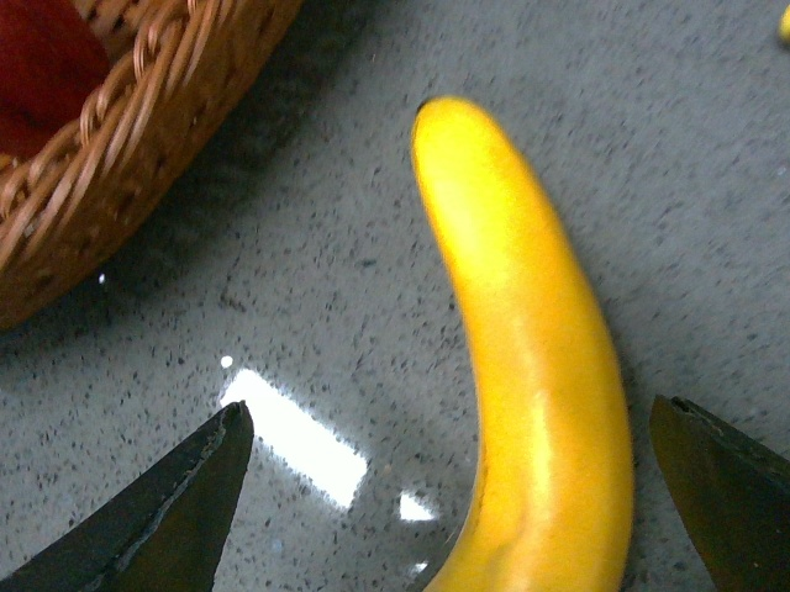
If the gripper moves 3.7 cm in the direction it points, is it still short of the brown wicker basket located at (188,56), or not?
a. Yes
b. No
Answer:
a.
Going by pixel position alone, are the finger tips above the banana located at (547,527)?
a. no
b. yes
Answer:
b.
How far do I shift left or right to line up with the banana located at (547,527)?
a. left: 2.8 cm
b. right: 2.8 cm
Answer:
b.
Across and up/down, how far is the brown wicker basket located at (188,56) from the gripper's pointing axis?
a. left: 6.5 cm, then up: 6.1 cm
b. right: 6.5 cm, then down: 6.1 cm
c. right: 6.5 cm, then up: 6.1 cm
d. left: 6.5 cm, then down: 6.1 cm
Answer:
a.
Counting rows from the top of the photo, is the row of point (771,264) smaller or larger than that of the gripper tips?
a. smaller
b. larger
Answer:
a.
